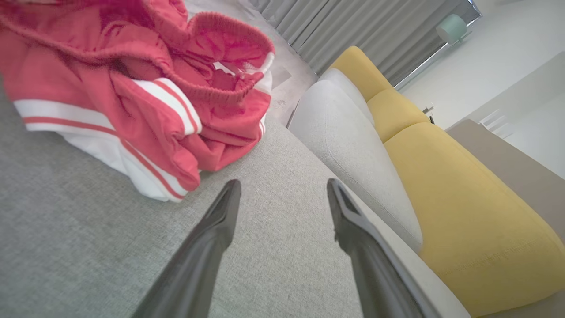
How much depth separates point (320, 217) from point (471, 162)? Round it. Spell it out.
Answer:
Twenty-seven inches.
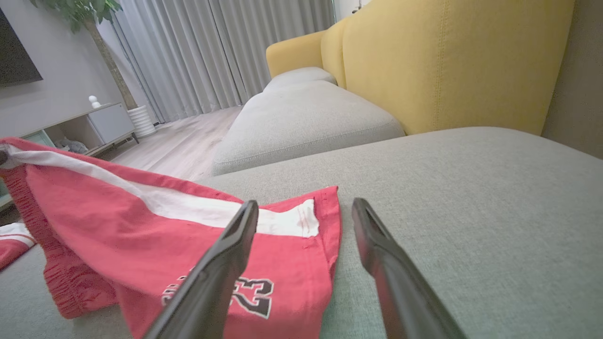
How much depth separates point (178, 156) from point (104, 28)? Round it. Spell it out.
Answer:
Thirty-seven inches.
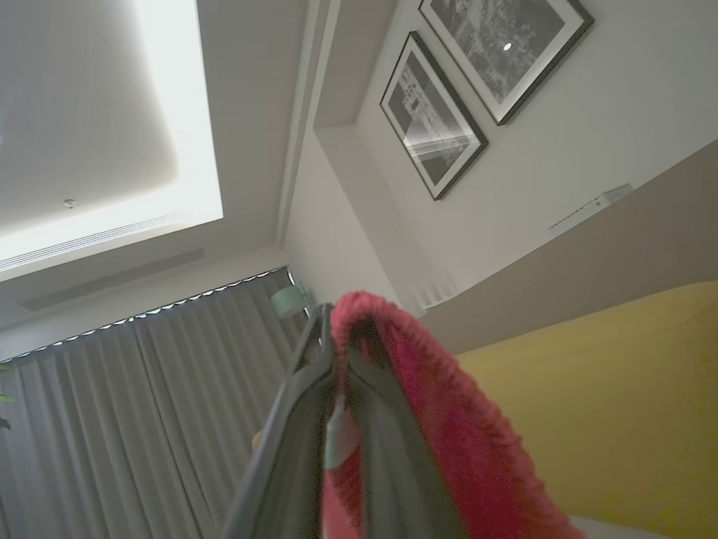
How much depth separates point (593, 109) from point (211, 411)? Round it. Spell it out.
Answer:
Eighty inches.
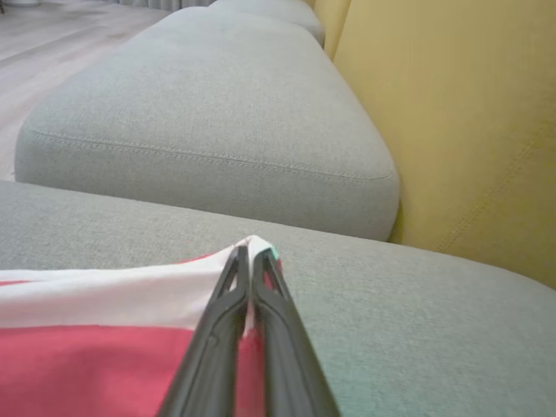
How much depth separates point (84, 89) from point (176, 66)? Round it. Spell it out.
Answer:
Four inches.
